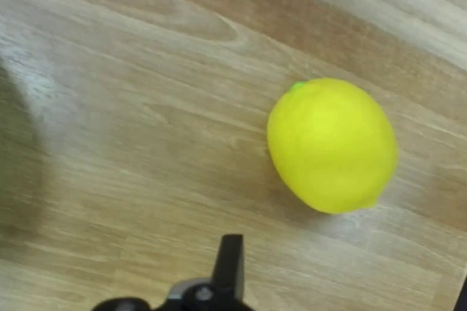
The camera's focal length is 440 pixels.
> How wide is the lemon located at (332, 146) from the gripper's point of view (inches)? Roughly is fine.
Roughly 2in.
